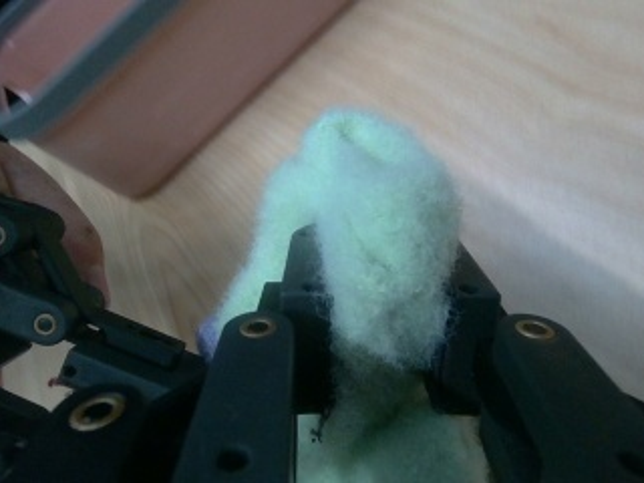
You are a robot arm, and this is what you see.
### What is the depth separation between the mitten at column 385, row 192 and the spot at column 431, row 67, the farther of the two?
Around 148 mm

### What is the depth separation between the spot at column 435, row 314 and the spot at column 202, row 107, the farther of the two?
Around 191 mm

### What is the depth separation between the spot at column 451, row 101 and the spot at column 5, row 35, the farther of the two?
Around 124 mm

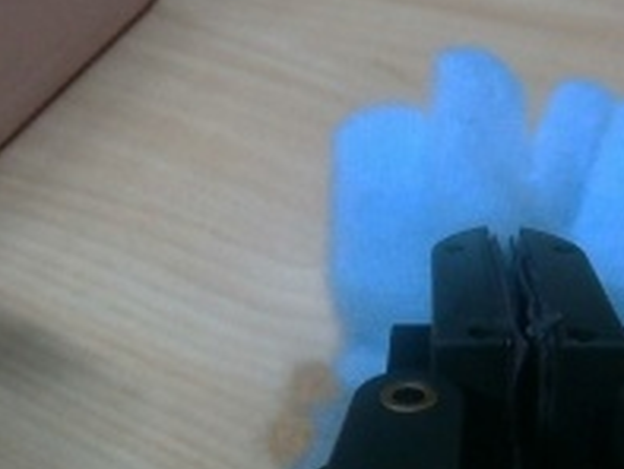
### What is the depth separation between the spot at column 292, row 442 and the spot at column 121, row 375, the farther of the two?
Around 29 mm

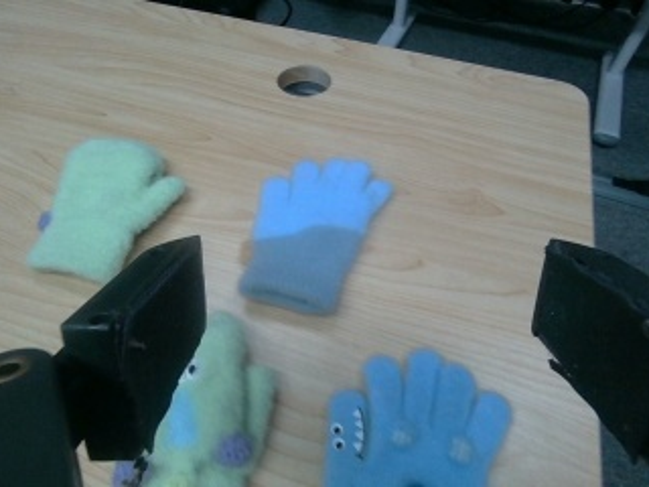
### What is the depth separation between the grey cuff at column 315, row 236 and the spot at column 493, row 161, the farther of the two?
Around 63 mm

